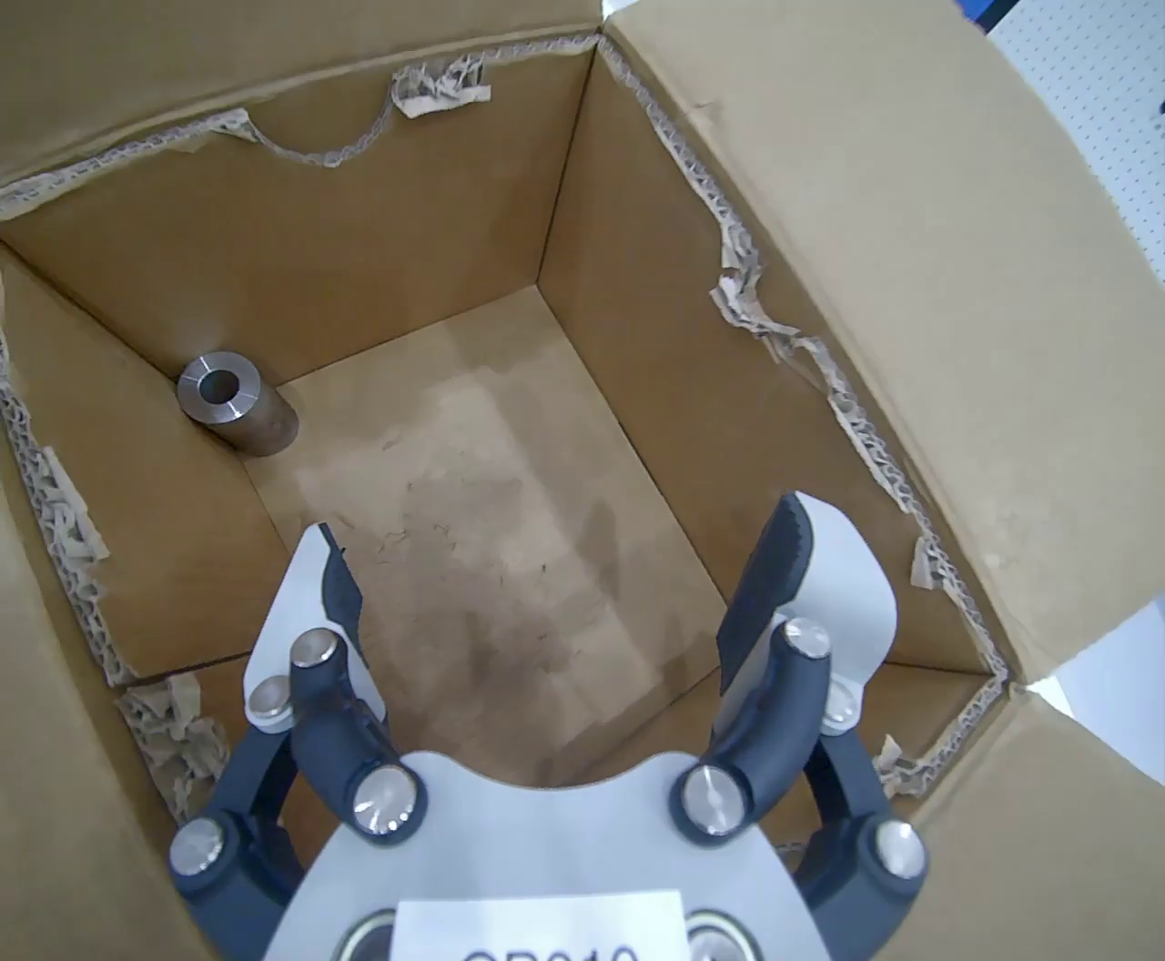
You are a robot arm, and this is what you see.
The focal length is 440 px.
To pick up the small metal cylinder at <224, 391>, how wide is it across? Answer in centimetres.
3 centimeters
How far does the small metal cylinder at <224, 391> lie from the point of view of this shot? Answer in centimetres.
22 centimeters
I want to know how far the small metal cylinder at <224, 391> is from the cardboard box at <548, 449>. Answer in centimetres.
18 centimeters
